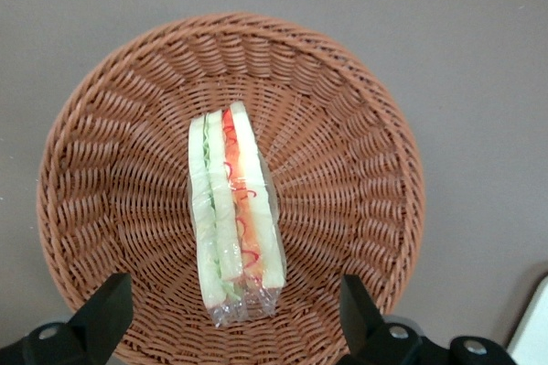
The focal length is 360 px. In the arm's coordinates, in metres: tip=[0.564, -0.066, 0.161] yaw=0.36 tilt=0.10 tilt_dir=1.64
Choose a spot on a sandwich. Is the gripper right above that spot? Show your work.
Sandwich: pixel (231, 208)
Going straight down, the gripper lands at: (241, 254)
Gap right in the image ≈ -0.006 m
Gap up in the image ≈ 0.025 m
Image right, in the arm's axes = (cos(yaw), sin(yaw)) = (cos(0.36), sin(0.36)) = (0.936, 0.352)
Image up, in the arm's axes = (-sin(yaw), cos(yaw)) = (-0.352, 0.936)
Move = gap right · image right + gap up · image up = -0.006 · (0.936, 0.352) + 0.025 · (-0.352, 0.936) = (-0.014, 0.021) m
New position = tip + move = (0.564, -0.066) + (-0.014, 0.021) = (0.550, -0.045) m
Distance to move = √((-0.014)² + 0.021²) = 0.025 m
Lined up (within 0.02 m)? 0.025 ≥ 0.02, so no
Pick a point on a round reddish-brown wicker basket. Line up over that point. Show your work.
Round reddish-brown wicker basket: pixel (90, 144)
Going straight down, the gripper lands at: (241, 254)
Gap right in the image ≈ -0.121 m
Gap up in the image ≈ 0.063 m
Image right, in the arm's axes = (cos(yaw), sin(yaw)) = (cos(0.36), sin(0.36)) = (0.936, 0.352)
Image up, in the arm's axes = (-sin(yaw), cos(yaw)) = (-0.352, 0.936)
Move = gap right · image right + gap up · image up = -0.121 · (0.936, 0.352) + 0.063 · (-0.352, 0.936) = (-0.135, 0.016) m
New position = tip + move = (0.564, -0.066) + (-0.135, 0.016) = (0.429, -0.050) m
Distance to move = √((-0.135)² + 0.016²) = 0.136 m
Lined up already (within 0.02 m)? 0.136 ≥ 0.02, so no
